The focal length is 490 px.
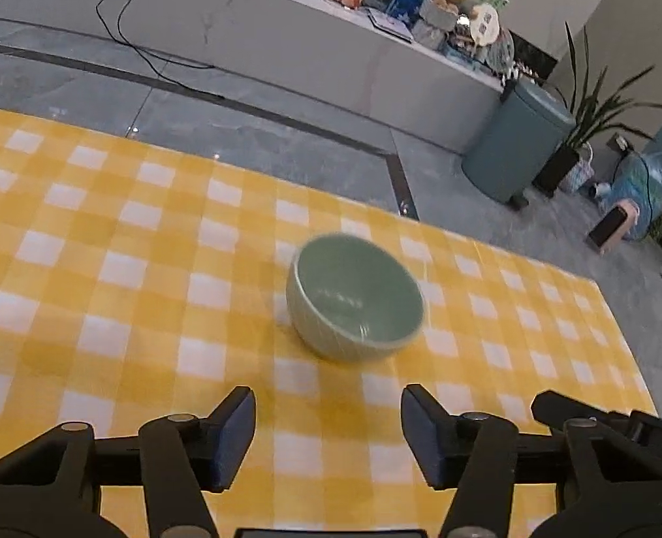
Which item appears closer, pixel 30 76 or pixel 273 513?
pixel 273 513

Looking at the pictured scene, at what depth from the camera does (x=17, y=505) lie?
5.8 cm

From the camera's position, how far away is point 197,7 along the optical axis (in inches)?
49.24

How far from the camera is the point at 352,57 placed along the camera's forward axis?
141.3 cm

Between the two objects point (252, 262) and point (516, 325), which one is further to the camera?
point (516, 325)

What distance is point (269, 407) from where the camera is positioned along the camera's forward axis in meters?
0.277

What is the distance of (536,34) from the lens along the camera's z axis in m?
1.581

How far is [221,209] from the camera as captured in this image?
1.251 ft

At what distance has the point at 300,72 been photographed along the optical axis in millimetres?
1445

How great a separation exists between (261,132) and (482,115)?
799 millimetres

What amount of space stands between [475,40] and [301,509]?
1.638 meters

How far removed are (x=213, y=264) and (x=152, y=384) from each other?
10.7cm

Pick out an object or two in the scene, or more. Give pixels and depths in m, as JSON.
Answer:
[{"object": "long low TV bench", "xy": [198, 2], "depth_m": 1.238}, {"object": "grey bin", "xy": [518, 145], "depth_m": 1.437}, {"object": "pale green bowl", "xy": [356, 299], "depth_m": 0.347}, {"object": "yellow checked tablecloth", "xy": [2, 269], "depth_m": 0.255}]

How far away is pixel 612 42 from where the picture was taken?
1.560 meters

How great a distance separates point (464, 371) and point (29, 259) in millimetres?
327

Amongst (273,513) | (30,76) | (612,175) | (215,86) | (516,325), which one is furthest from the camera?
(612,175)

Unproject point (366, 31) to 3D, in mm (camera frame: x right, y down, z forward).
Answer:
(108, -718, 1353)

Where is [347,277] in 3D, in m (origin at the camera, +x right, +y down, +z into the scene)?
(0.012, 0.006, 0.342)
